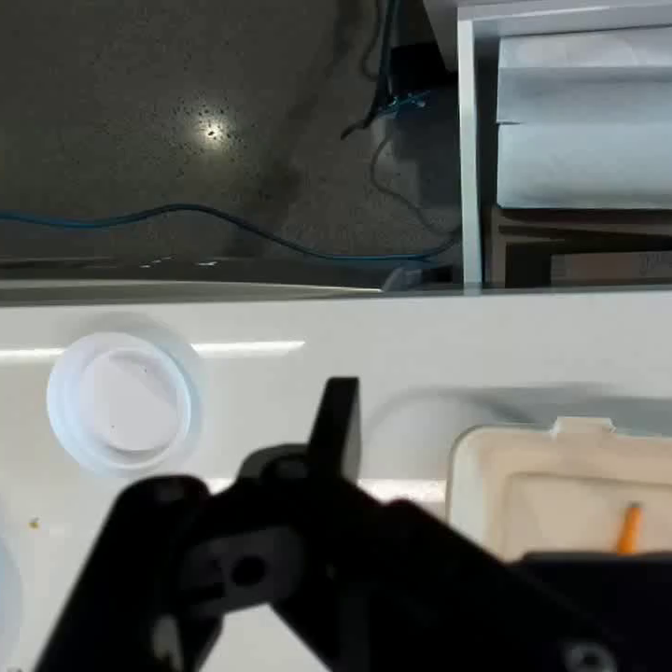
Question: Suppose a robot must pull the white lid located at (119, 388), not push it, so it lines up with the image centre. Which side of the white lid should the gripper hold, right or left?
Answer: Right

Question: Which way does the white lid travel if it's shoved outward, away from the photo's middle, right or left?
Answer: Left

